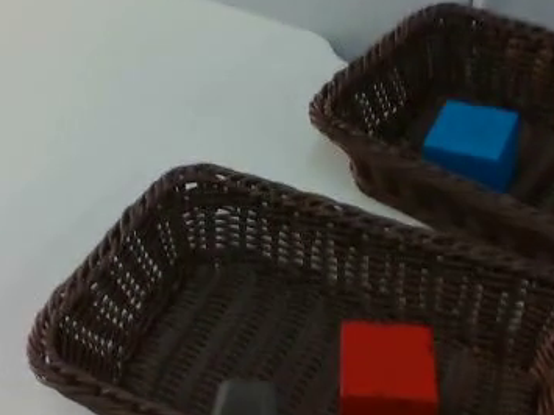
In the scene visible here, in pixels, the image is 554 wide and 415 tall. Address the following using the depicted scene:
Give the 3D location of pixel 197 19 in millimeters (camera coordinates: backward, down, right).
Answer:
(-874, -175, -74)

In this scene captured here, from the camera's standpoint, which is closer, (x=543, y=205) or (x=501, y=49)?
(x=543, y=205)

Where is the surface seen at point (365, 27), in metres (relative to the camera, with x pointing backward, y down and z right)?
(-0.818, -0.155, 0.076)

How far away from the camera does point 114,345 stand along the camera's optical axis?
0.56 meters

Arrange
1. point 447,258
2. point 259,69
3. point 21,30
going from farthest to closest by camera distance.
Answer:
point 21,30 > point 259,69 > point 447,258

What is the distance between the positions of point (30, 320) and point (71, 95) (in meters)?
0.25

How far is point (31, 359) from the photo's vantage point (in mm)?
507

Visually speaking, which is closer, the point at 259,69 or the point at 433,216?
the point at 433,216

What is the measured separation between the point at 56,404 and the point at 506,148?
1.066 ft

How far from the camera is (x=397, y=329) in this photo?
51.8cm

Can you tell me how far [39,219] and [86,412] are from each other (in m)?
0.18

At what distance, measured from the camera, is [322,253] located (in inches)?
23.59

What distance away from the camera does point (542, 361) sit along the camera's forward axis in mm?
552

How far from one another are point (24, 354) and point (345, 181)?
0.26 metres

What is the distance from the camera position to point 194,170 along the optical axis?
619 millimetres

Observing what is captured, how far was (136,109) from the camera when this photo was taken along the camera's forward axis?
77.3 centimetres

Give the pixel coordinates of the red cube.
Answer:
(389, 386)

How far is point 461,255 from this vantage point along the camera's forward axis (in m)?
0.56
